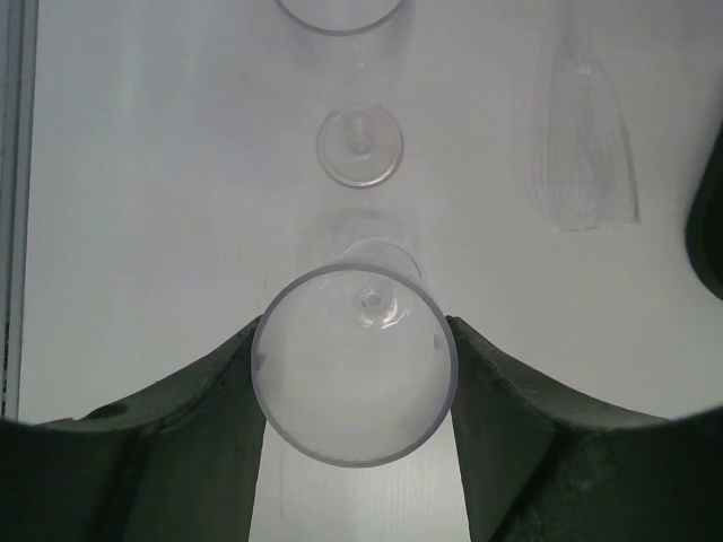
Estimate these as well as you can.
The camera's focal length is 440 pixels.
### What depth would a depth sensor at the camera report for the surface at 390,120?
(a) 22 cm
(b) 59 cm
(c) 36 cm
c

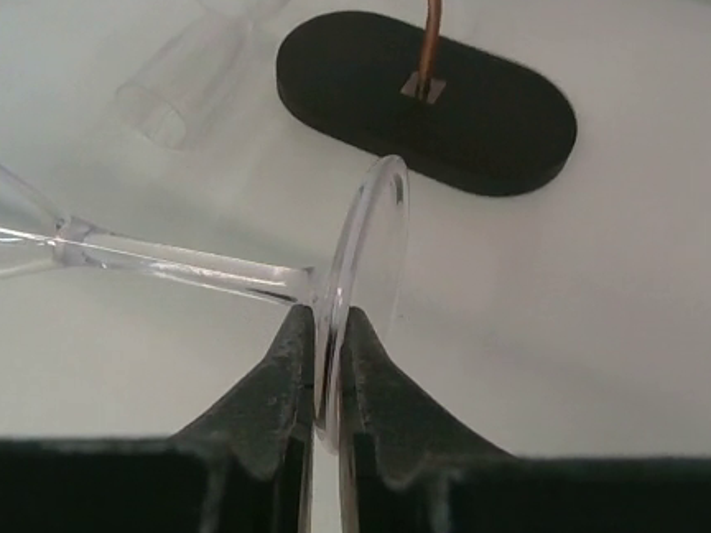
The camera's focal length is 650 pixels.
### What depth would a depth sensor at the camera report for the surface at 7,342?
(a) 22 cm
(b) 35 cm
b

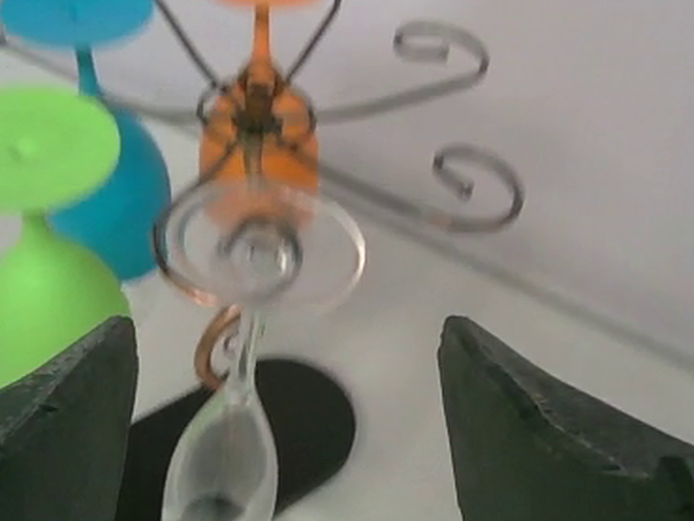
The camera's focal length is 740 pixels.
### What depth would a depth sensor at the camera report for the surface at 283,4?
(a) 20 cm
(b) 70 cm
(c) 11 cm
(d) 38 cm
d

